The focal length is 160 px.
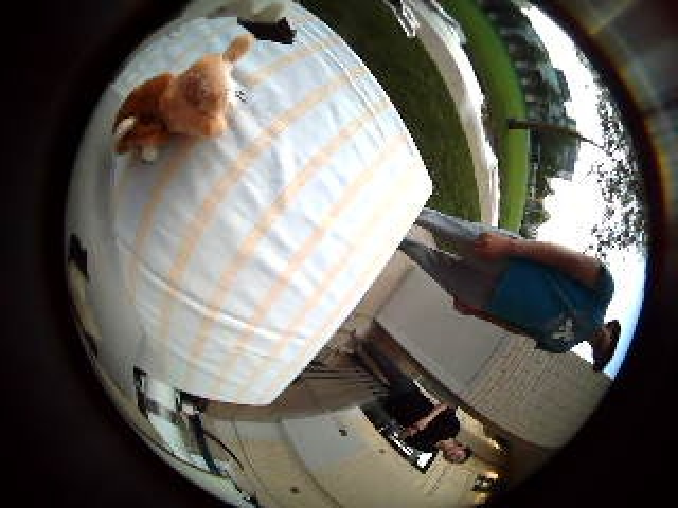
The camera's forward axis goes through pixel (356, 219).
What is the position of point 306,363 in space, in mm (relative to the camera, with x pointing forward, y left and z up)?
(272, 104, -281)

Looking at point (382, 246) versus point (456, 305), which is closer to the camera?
point (382, 246)

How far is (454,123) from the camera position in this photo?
146.5 centimetres

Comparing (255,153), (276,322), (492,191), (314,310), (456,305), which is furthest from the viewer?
(492,191)

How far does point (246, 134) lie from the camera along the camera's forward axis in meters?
0.131

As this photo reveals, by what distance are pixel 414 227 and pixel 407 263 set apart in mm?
411

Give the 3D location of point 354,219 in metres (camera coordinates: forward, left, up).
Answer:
(0.242, -0.001, 0.020)

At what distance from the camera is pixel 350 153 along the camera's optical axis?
0.206m

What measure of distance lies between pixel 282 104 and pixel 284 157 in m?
0.065

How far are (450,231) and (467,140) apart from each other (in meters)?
1.943

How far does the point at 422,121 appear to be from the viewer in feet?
3.932

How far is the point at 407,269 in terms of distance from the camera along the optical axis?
5.642ft

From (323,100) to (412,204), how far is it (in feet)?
0.787

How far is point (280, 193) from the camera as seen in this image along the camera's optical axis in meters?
0.172

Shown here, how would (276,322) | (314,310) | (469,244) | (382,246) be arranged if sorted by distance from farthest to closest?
(469,244), (382,246), (314,310), (276,322)

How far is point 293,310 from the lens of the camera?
22.4cm

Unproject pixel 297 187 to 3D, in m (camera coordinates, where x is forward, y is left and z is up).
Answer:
(0.182, 0.068, 0.055)

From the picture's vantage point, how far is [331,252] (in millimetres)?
235

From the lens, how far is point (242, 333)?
0.182 metres

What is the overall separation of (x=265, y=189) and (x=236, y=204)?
0.037m

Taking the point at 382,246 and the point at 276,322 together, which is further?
the point at 382,246

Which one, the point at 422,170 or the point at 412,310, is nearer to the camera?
the point at 422,170

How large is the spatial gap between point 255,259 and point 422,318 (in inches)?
64.14
